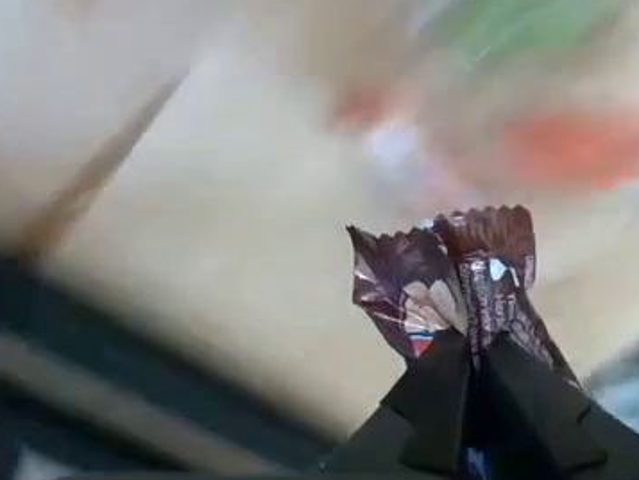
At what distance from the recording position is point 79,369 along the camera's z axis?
22.6 centimetres

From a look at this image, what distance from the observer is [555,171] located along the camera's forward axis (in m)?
0.183

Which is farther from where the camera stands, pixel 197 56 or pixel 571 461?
pixel 197 56

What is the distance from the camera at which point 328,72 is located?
6.91 inches

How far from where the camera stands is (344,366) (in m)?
0.238

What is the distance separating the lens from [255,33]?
6.77 inches

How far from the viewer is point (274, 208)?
202mm

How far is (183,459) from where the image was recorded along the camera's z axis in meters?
0.248

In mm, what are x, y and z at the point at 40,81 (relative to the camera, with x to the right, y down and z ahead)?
(-80, -46, 186)

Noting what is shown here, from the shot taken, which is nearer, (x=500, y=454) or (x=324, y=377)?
(x=500, y=454)

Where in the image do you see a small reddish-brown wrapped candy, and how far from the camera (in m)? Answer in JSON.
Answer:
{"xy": [446, 282], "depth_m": 0.103}

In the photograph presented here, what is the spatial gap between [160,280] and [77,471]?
0.087 meters

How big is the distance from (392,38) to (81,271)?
136mm

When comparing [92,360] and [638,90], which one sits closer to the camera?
[638,90]

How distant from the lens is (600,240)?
0.644ft

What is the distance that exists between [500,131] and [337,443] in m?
0.157

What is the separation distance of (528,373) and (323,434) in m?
0.191

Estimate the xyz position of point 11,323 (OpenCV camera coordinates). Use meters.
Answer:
(-0.102, 0.028, 0.214)
